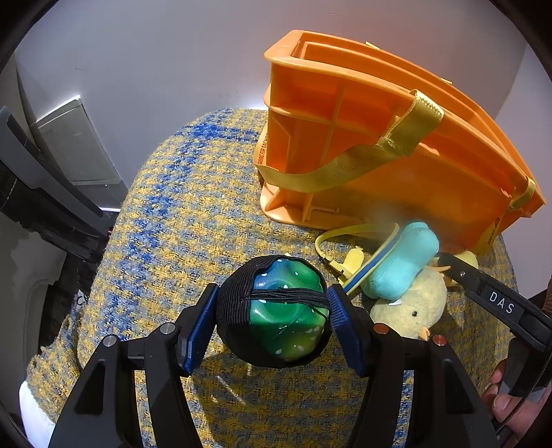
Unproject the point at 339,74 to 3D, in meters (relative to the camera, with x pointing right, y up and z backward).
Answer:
(0.029, 0.069, -0.071)

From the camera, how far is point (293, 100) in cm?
9.2

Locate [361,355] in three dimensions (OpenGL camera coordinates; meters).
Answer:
(0.031, -0.044, -0.061)

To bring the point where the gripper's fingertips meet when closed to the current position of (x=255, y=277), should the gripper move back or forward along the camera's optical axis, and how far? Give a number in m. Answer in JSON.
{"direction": "back", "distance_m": 0.040}

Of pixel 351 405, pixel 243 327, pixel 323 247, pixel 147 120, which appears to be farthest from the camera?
pixel 147 120

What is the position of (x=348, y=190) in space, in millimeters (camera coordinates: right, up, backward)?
(58, 33, -156)

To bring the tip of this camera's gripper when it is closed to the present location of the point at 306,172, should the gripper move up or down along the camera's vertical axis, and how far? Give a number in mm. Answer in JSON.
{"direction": "up", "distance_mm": 74}

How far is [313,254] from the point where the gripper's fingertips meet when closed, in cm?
6.0

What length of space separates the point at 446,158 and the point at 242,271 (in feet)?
0.46

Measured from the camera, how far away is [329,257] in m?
0.17

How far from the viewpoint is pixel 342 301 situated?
0.295 ft

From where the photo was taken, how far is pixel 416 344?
6.3cm

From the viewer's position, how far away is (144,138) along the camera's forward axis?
0.38 m

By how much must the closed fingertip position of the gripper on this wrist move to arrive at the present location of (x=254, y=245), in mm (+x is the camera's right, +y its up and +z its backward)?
(-16, 24, -46)

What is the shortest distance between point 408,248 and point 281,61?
0.14 m

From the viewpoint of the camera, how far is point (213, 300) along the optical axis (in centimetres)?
9.7

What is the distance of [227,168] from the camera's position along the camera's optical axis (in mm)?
219

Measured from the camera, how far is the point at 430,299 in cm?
12.0

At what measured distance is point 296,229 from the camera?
0.609 feet

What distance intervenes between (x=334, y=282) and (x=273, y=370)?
0.09m

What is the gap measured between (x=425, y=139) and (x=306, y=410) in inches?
7.74

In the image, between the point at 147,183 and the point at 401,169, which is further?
the point at 147,183

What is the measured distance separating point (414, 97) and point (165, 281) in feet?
0.67

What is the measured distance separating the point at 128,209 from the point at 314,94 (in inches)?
8.12

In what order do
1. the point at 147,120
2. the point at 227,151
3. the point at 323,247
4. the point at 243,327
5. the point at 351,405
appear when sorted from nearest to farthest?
the point at 243,327
the point at 351,405
the point at 323,247
the point at 227,151
the point at 147,120

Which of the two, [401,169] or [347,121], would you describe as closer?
[347,121]

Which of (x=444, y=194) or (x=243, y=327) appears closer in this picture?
(x=243, y=327)
